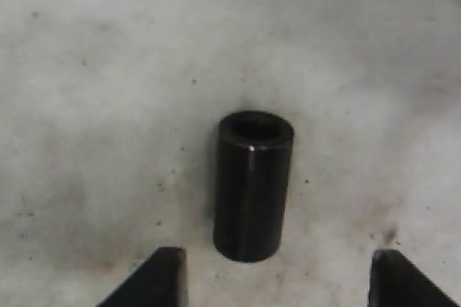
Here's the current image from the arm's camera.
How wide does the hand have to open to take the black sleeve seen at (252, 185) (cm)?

1.8

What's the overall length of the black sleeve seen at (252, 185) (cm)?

3.9

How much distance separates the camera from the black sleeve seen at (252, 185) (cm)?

11.9

